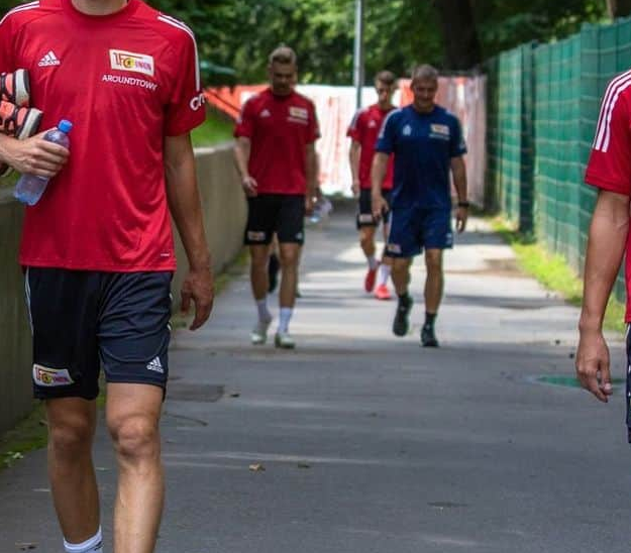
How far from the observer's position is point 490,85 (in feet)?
117

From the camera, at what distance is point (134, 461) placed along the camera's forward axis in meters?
5.97

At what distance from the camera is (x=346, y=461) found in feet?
32.9

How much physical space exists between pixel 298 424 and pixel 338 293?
31.2ft

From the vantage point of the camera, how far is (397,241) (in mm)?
16355

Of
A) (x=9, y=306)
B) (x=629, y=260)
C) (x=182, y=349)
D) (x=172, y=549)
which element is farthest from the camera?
(x=182, y=349)

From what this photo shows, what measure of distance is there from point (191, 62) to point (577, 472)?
13.8ft

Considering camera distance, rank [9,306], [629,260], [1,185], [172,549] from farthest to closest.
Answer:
[1,185]
[9,306]
[172,549]
[629,260]

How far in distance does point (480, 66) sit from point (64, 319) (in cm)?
3451

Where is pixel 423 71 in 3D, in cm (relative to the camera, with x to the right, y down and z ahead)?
(77, -146, 1606)

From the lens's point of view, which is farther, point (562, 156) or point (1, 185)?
point (562, 156)

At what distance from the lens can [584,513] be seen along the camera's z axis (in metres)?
8.75

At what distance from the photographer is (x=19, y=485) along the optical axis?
29.7ft

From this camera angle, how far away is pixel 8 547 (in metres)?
7.76

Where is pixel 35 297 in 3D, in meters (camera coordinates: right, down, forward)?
(-0.76, 0.06, 6.12)

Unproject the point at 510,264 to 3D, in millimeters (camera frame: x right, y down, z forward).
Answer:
(2148, -128, 24858)

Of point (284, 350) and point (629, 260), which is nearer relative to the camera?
point (629, 260)

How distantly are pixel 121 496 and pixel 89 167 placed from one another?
0.88 metres

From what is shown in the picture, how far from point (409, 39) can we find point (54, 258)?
45493 millimetres

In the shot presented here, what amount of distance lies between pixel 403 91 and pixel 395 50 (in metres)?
9.40

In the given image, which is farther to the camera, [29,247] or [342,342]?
[342,342]

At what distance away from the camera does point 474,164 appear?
1537 inches

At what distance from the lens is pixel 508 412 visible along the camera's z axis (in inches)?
474
